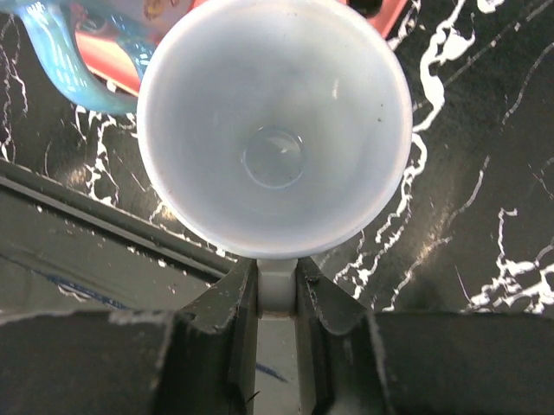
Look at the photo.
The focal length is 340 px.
### From where this photo was taken, how far away is the spot at [275, 84]?
Roughly 12.9 cm.

### camera to the spot at [138, 217] distance pls
Roughly 27.3 cm.

### Which is nearer in depth, the spot at [122, 352] or the spot at [215, 104]?
The spot at [122, 352].

### How far from the camera would you say the spot at [438, 15] is?
Roughly 20.3 cm.

### Give the depth of the spot at [468, 223] relative to the camera.
Roughly 23.9 cm.

